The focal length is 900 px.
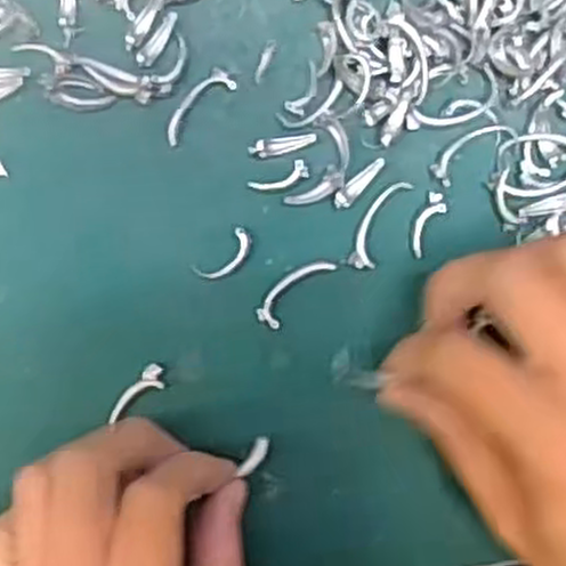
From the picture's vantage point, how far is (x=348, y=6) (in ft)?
0.97

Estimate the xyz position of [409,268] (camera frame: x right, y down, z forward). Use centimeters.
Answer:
(4.2, -0.5, 30.1)

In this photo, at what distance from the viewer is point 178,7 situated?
294 mm

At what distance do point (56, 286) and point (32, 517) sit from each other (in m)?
0.08

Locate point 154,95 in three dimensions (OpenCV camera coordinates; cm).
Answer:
(-4.2, -6.2, 29.0)

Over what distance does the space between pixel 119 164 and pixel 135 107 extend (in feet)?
0.06

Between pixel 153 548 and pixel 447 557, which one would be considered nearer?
pixel 153 548

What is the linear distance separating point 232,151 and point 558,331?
117 mm

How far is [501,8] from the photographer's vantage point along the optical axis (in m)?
0.30

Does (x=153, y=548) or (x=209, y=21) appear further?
(x=209, y=21)

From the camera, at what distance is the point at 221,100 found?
295mm

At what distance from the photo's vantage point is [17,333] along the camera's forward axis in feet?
0.95

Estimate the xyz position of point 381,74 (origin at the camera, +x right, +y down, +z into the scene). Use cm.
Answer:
(3.2, -6.9, 29.6)

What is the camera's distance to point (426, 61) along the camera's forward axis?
0.30 metres

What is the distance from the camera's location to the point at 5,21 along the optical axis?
0.29 meters

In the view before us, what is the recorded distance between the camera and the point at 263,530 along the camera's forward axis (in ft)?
0.97

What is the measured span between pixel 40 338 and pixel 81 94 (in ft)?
0.27

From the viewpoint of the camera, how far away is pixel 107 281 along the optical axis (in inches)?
11.56

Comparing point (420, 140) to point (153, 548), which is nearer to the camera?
point (153, 548)

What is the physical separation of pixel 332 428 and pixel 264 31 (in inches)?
5.27

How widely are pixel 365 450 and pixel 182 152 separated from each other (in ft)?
0.38
